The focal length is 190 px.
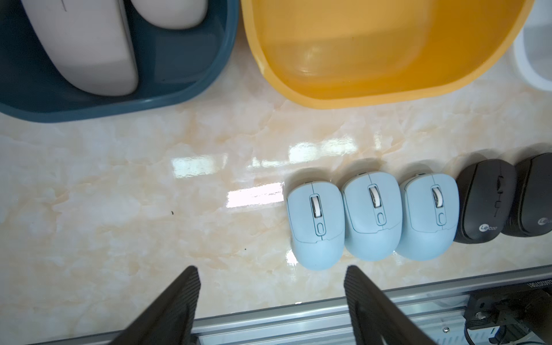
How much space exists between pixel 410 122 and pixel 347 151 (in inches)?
2.73

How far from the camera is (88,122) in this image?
6.91 inches

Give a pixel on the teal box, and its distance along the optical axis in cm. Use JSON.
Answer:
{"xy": [120, 110], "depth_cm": 11.4}

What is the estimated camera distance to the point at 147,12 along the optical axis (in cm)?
13.8

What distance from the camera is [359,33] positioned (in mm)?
160

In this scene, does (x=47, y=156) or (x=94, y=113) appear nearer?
(x=94, y=113)

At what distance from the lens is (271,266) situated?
0.245 meters

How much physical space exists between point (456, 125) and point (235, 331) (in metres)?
0.369

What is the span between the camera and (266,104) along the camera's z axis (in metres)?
0.182

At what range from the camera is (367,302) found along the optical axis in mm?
75

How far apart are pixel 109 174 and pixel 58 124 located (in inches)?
2.20

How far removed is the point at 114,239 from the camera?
0.709 ft

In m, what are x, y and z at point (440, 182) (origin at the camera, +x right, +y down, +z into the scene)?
(0.173, 0.013, 0.201)

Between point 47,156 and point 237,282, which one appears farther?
point 237,282

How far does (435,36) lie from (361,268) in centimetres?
24.7

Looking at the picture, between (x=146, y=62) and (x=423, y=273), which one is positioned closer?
(x=146, y=62)

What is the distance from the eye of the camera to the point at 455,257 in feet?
0.862

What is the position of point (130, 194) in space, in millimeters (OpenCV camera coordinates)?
(-149, 25, 201)

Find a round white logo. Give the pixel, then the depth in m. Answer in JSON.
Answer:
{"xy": [482, 229], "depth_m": 0.212}
